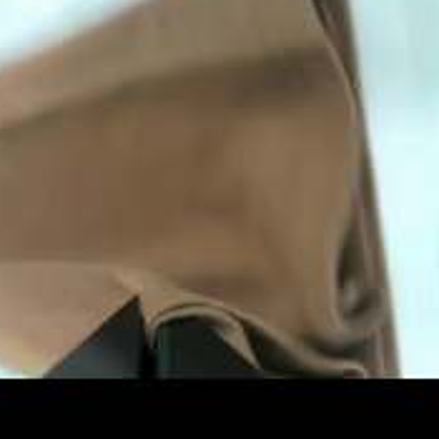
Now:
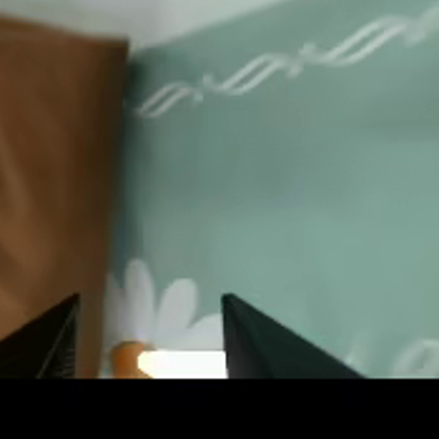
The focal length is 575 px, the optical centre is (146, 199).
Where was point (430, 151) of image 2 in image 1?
out of view
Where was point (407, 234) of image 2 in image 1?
out of view
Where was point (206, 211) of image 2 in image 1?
out of view
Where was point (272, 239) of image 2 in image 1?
out of view
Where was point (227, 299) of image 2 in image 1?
on the gripper
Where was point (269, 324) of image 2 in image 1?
on the gripper
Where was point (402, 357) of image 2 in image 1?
out of view
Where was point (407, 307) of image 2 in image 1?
out of view
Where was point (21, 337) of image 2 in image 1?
on the gripper
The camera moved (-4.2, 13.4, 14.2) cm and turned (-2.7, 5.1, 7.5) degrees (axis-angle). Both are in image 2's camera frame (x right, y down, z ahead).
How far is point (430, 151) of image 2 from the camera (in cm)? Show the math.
In image 1: out of view, so can't triangulate
Estimated depth ~ 16.3 cm
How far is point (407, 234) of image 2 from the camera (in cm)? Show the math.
In image 1: out of view, so can't triangulate
Estimated depth ~ 17.4 cm
